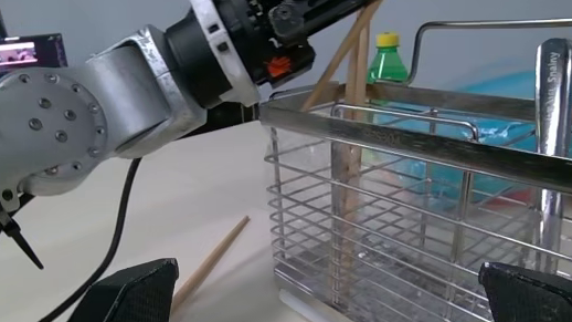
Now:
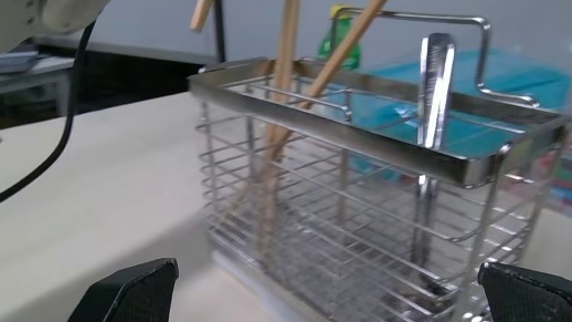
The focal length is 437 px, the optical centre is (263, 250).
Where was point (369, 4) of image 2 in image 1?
[461, 17]
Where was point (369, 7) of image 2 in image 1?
[462, 19]
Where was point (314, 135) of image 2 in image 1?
[426, 156]
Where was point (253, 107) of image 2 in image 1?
[340, 131]
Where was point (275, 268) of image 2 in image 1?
[358, 309]
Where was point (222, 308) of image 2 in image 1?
out of view
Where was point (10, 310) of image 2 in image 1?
out of view
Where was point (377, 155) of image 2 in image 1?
[516, 175]
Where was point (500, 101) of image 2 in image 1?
out of view
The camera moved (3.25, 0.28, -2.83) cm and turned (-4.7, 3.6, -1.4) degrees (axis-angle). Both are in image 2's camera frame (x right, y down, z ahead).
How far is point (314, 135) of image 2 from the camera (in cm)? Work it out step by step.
Match in image 1: (426, 156)
Lens distortion: small
Corrected for the turn = (426, 156) rotated by (4.7, -3.6, 1.4) degrees = (401, 124)
Disparity in x = 401 - 314 = 87 px
Pixels from centre = 401 - 263 = 138 px
Depth = (focal length * move right - pixels from centre * move ahead) / disparity = (437 * 3.25 - 138 * (-2.83)) / 87 = (1420.25 - (-390.54)) / 87 = 1810.79 / 87 = 20.8 cm
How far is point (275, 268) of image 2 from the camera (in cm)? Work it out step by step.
Match in image 1: (358, 309)
Lens distortion: small
Corrected for the turn = (358, 309) rotated by (4.7, -3.6, 1.4) degrees = (328, 274)
Disparity in x = 328 - 275 = 53 px
Pixels from centre = 328 - 263 = 65 px
Depth = (focal length * move right - pixels from centre * move ahead) / disparity = (437 * 3.25 - 65 * (-2.83)) / 53 = (1420.25 - (-183.95)) / 53 = 1604.2 / 53 = 30.3 cm
